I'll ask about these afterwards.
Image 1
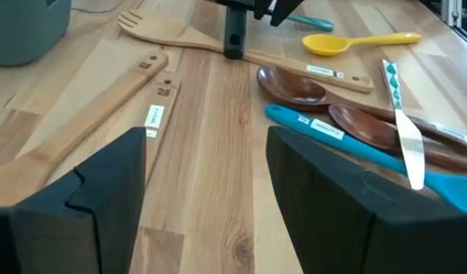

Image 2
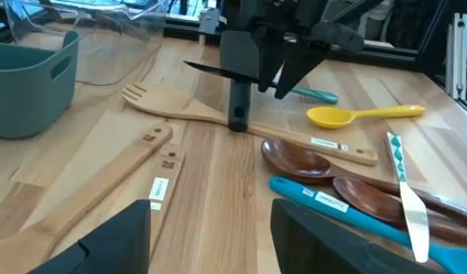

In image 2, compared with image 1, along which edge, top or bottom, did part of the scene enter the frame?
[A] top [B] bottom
[A] top
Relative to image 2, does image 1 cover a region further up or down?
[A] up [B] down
[B] down
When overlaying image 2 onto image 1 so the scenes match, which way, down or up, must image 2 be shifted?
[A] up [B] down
[A] up
